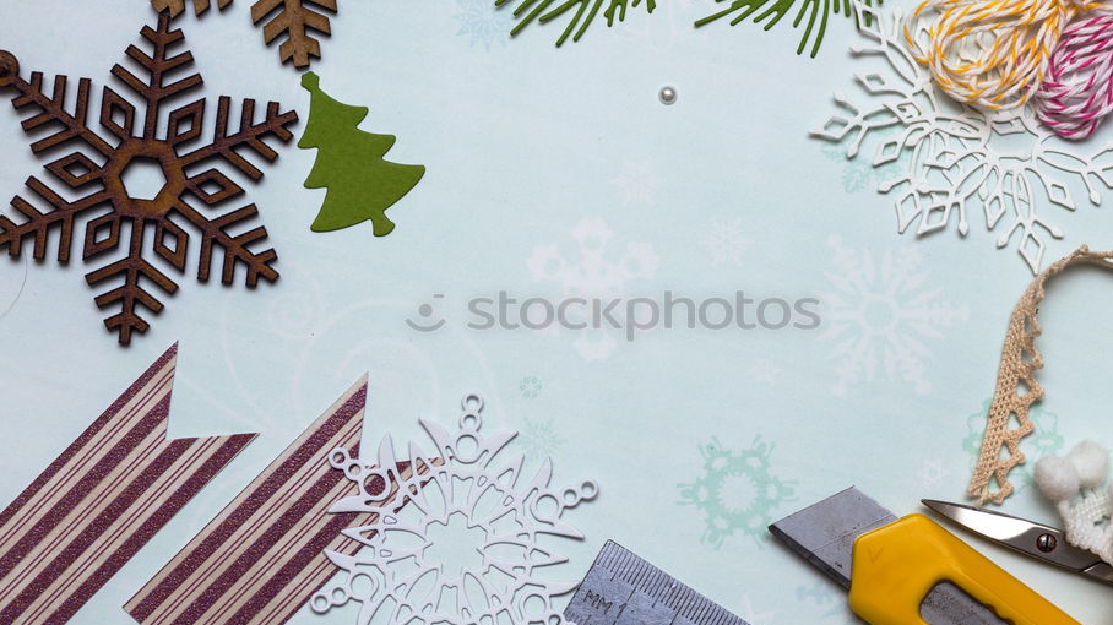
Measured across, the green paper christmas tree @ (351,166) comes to 2 cm.
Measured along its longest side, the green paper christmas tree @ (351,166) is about 4 cm.
